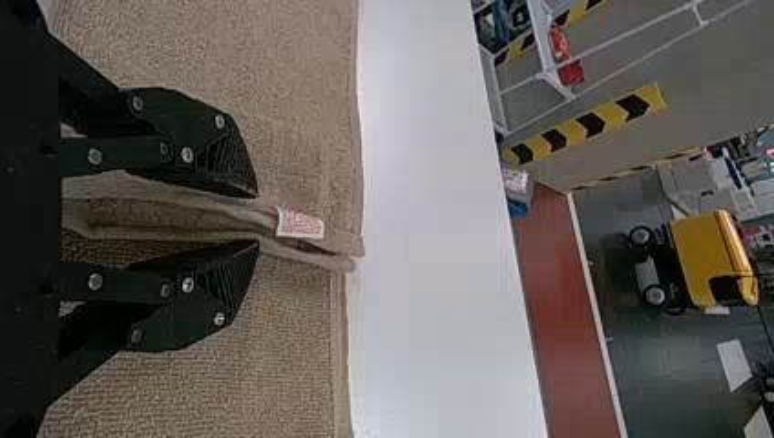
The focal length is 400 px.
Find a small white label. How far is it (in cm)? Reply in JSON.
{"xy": [300, 225], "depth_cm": 22.3}
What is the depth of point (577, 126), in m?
1.992
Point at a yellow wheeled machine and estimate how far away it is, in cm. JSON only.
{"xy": [694, 269], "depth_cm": 316.6}
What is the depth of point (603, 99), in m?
1.918
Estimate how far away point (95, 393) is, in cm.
15.0
